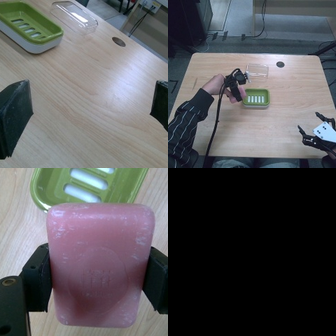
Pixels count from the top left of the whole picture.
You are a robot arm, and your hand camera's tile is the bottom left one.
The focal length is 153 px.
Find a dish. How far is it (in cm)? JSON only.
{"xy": [85, 184], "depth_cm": 15.8}
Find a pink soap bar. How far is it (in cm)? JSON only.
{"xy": [99, 265], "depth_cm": 7.5}
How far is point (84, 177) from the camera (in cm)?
15.7
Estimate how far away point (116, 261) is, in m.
0.074
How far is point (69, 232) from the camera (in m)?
0.071
